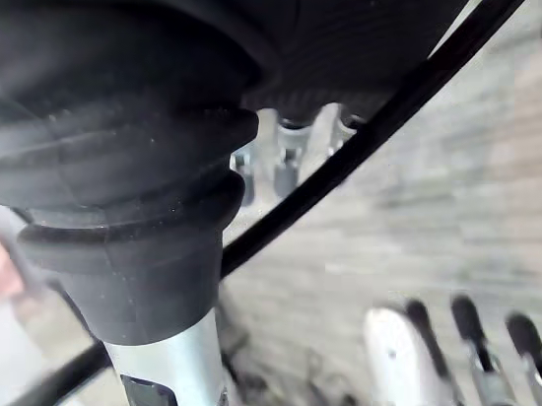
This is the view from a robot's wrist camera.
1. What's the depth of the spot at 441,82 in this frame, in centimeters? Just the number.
10.3
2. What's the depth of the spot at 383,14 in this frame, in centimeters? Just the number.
7.3
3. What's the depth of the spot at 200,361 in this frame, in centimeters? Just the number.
7.3
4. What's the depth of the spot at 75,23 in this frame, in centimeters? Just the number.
3.7
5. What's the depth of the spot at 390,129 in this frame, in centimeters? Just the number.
10.4
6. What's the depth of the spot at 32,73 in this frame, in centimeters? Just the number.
3.8
